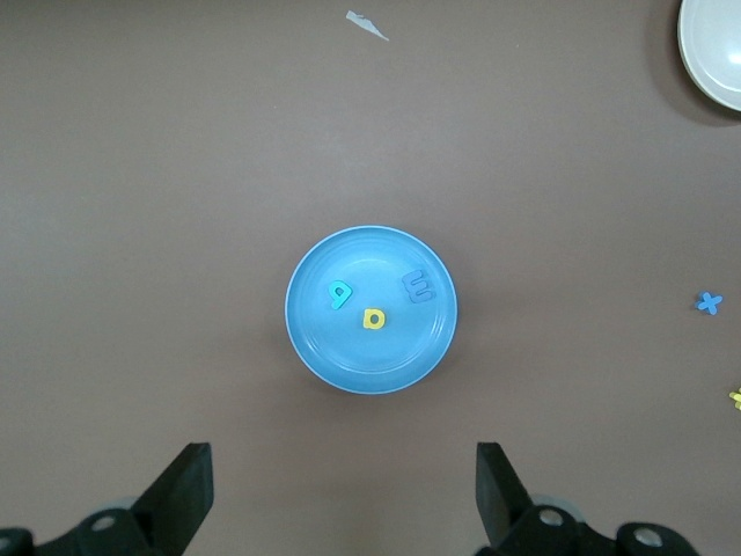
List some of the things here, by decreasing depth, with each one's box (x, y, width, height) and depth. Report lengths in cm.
blue letter X: [696, 292, 28, 23]; 53.5 cm
blue plate: [285, 226, 172, 168]; 53.0 cm
small yellow plastic piece: [364, 308, 22, 22]; 53.0 cm
teal letter P: [329, 280, 23, 30]; 52.7 cm
white paper scrap: [346, 10, 43, 31]; 49.7 cm

